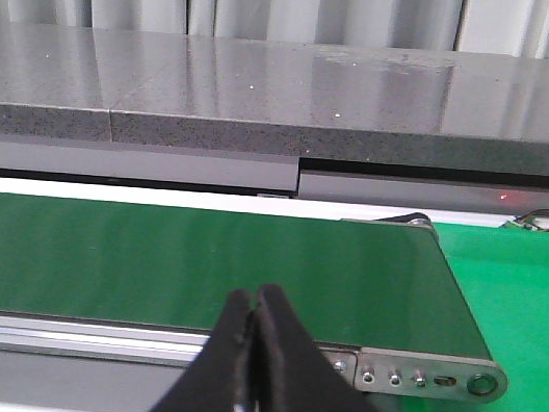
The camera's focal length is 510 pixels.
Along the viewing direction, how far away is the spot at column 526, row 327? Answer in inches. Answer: Around 16.9 inches
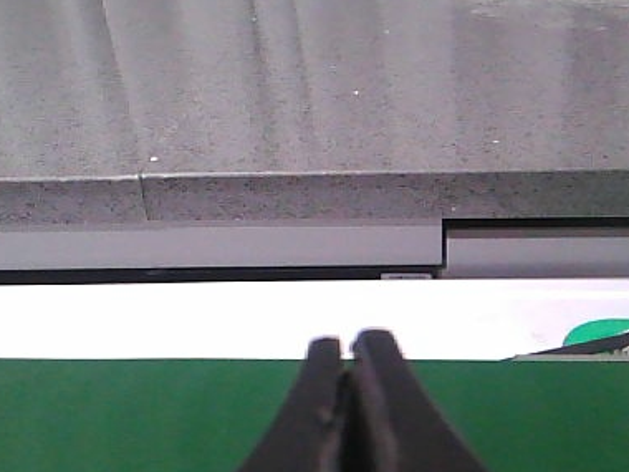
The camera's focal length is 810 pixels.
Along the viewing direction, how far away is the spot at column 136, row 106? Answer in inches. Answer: Around 28.7 inches
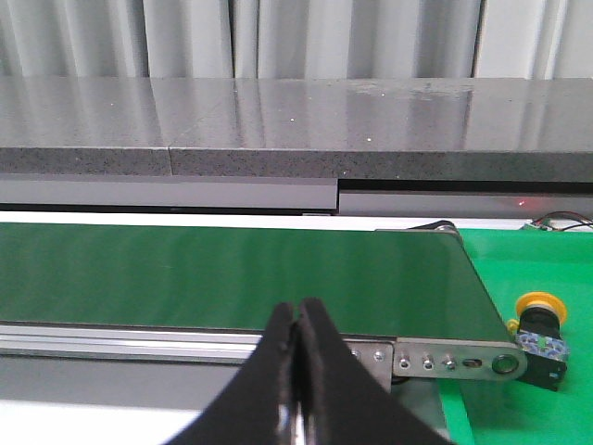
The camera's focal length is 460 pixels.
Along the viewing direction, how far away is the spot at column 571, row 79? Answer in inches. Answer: Around 43.4 inches
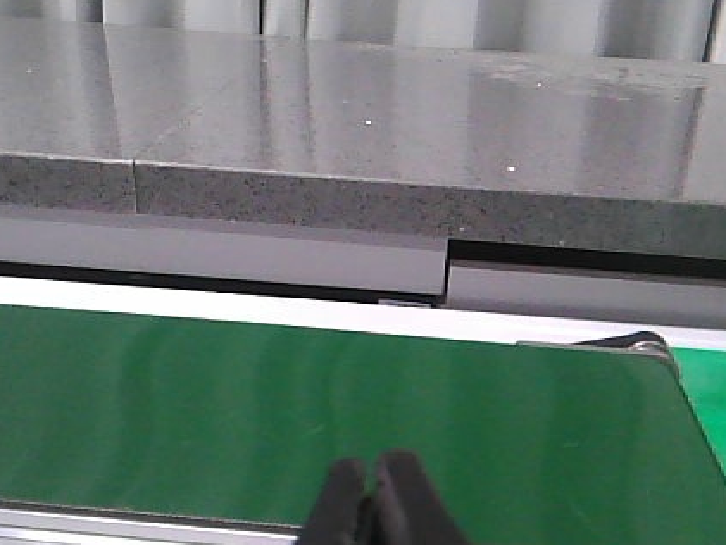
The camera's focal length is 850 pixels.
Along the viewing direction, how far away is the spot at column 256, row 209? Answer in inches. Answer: Around 23.4 inches
